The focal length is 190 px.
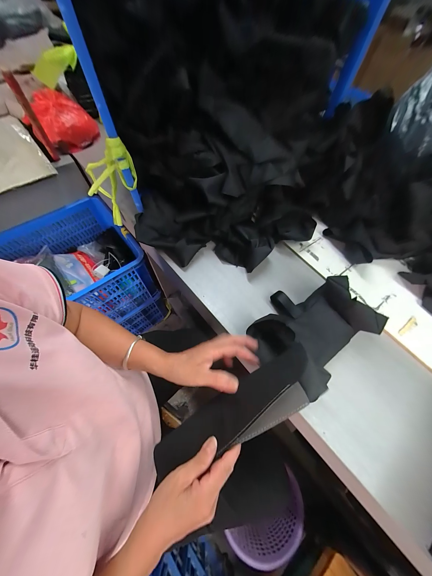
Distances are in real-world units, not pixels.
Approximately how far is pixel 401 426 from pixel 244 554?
2.146 ft

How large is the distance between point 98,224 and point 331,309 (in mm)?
982

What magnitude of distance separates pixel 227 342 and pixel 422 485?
40.7cm

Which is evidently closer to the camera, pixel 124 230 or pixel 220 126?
pixel 220 126

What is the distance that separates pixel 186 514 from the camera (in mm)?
227

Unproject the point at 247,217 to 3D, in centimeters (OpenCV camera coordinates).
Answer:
(8.7, -19.3, 52.7)

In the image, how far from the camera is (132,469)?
30.1 cm

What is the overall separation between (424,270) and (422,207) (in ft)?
0.50

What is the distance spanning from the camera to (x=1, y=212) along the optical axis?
661mm

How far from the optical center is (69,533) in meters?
0.17

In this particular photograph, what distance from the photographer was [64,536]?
164 millimetres

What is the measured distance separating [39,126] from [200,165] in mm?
548

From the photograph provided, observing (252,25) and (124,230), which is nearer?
(252,25)

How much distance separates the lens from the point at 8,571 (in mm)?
129

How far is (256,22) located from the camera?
1.145ft

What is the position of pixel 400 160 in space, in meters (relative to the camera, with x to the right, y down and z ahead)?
(0.444, -0.306, 0.461)

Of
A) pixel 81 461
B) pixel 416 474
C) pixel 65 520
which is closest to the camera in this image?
pixel 65 520

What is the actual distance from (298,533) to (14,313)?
3.267 feet

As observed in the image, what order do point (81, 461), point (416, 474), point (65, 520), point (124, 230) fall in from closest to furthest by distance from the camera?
point (65, 520)
point (81, 461)
point (416, 474)
point (124, 230)

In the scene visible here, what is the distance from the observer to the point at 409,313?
1.529 feet

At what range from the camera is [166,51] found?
34.1 centimetres

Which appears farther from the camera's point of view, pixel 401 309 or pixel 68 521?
pixel 401 309

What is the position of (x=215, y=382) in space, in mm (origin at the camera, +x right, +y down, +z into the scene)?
(0, 139, 282)
